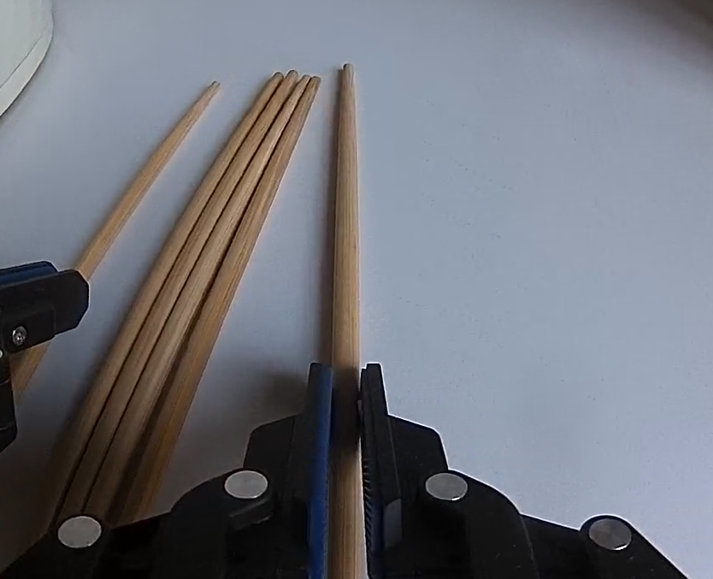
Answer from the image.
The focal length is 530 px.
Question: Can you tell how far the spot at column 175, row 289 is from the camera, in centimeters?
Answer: Its depth is about 15.2cm.

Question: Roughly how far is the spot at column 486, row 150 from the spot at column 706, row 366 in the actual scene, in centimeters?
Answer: Close to 10.5cm.

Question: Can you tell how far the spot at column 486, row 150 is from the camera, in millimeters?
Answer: About 181mm from the camera.

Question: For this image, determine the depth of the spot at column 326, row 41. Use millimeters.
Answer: Depth: 229mm.

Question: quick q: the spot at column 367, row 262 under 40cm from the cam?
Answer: Yes

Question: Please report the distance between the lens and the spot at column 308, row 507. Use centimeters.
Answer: It's 7.6cm away.

